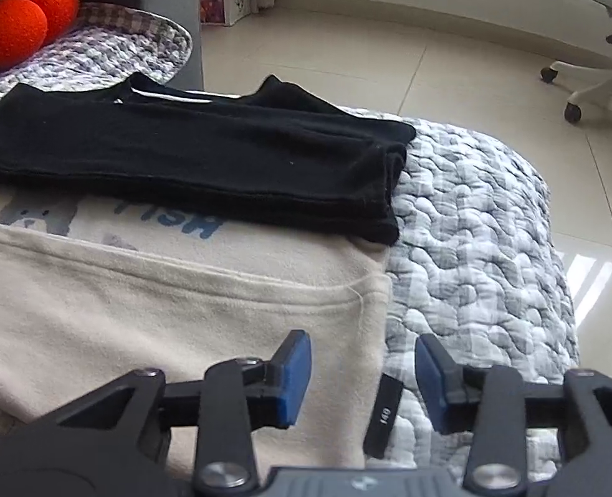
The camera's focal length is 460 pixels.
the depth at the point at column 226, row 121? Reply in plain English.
It's about 0.351 m away.
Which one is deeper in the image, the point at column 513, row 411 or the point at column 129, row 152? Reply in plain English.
The more distant is the point at column 129, row 152.
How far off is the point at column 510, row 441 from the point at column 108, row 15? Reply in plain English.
Looks like 0.836 m.
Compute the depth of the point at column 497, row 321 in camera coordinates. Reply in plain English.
It's 0.234 m away.
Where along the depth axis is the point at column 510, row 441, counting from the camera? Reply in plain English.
It's about 0.063 m away.
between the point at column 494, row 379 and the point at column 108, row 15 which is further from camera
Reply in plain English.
It's the point at column 108, row 15.
